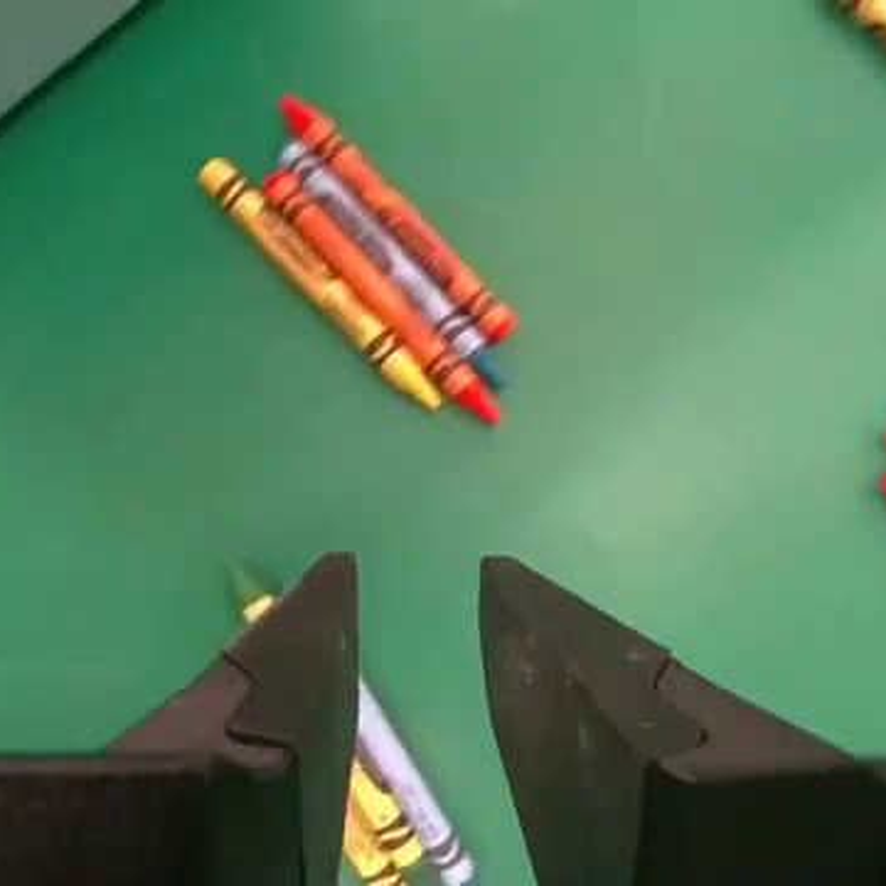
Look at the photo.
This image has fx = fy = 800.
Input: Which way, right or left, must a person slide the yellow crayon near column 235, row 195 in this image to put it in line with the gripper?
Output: right
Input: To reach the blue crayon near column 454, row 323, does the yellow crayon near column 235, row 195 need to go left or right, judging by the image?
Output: right
